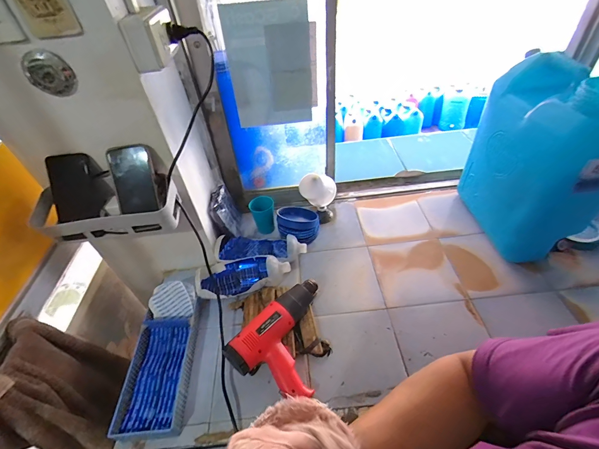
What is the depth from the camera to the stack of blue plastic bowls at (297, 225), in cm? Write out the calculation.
Edges: (277, 225), (319, 225)
Real span across the line of sight ≈ 12.7 cm
Span in pixels = 319 − 277 = 42 px
Focal length ≈ 310 px
Depth = focal length × real span / span in pixels = 310 × 12.7 / 42 = 93.7 cm
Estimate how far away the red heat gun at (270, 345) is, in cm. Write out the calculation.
Edges: (308, 280), (308, 397)
Real span across the line of sight ≈ 25.1 cm
Span in pixels = 397 − 280 = 117 px
Depth = focal length × real span / span in pixels = 310 × 25.1 / 117 = 66.5 cm
